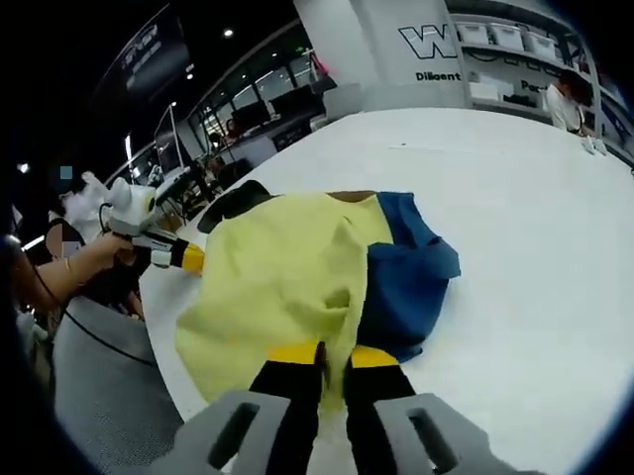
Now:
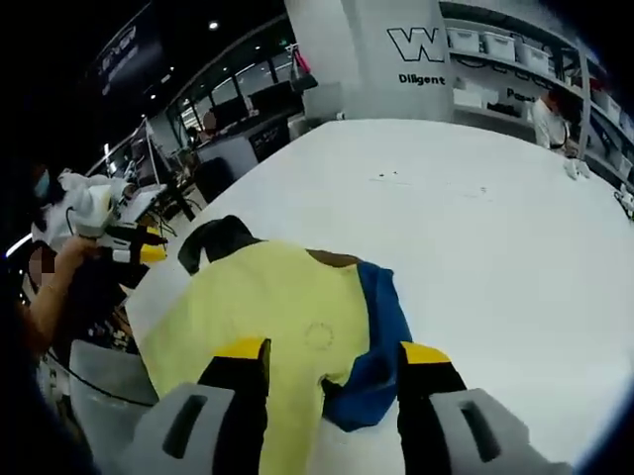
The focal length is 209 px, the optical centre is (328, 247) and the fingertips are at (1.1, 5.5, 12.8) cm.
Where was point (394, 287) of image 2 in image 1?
[416, 206]
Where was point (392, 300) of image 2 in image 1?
[415, 217]
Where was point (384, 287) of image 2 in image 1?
[406, 208]
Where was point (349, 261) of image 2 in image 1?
[368, 194]
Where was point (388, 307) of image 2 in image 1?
[411, 223]
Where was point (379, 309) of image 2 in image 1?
[402, 226]
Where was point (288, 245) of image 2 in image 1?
[308, 194]
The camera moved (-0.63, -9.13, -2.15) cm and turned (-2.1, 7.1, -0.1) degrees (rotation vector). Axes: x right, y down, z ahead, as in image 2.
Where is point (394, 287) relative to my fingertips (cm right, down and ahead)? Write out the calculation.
Match in image 1: (416, 206)
Lens distortion: small
Corrected for the turn = (416, 206) rotated by (2.1, -7.1, 0.1) degrees = (387, 200)
Parallax in y = 200 - 287 = -87 px
Pixels from centre = 200 - 247 = -47 px
Depth = (focal length * move down - pixels from centre * move ahead) / parallax = (209 * (-9.13) - (-47) * (-2.15)) / (-87) = (-1908.17 - 101.05) / (-87) = -2009.22 / (-87) = 23.1 cm
Right of the camera: about 7.6 cm
Down from the camera: about 4.6 cm
From the fingertips = (right, down, depth) - fingertips = (7.6, 4.6, 23.1) - (1.1, 5.5, 12.8) = (6.5, -0.9, 10.3) cm
Between the fingers? no
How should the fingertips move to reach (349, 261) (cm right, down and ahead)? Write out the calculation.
Match in image 1: (368, 194)
Lens distortion: small
Corrected for the turn = (368, 194) rotated by (2.1, -7.1, 0.1) degrees = (342, 187)
Parallax in y = 187 - 261 = -74 px
Pixels from centre = 187 - 247 = -60 px
Depth = (focal length * move down - pixels from centre * move ahead) / parallax = (209 * (-9.13) - (-60) * (-2.15)) / (-74) = (-1908.17 - 129) / (-74) = -2037.17 / (-74) = 27.5 cm
Right of the camera = (x - centre x) * depth / focal length = (349 - 328) * 27.5 / 209 = 2.8 cm
Down from the camera = (y - centre y) * depth / focal length = (261 - 247) * 27.5 / 209 = 1.8 cm
From the fingertips = (right, down, depth) - fingertips = (2.8, 1.8, 27.5) - (1.1, 5.5, 12.8) = (1.7, -3.7, 14.7) cm
Between the fingers? no
